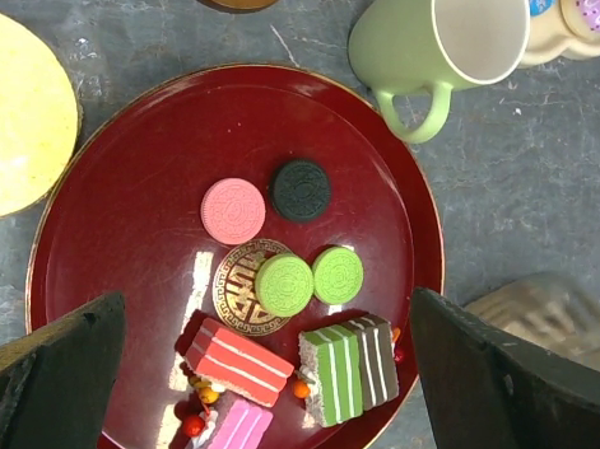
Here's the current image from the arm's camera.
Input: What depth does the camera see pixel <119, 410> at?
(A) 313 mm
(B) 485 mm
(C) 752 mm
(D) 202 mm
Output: (A) 313 mm
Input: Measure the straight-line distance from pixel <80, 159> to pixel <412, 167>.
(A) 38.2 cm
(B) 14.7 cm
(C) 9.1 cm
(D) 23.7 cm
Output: (D) 23.7 cm
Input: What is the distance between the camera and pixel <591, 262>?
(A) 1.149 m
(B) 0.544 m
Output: (B) 0.544 m
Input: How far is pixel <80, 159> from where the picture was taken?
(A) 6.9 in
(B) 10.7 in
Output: (B) 10.7 in
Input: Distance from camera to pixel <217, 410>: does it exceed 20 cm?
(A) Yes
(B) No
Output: (A) Yes
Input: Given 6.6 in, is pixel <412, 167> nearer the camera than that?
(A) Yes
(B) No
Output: (B) No
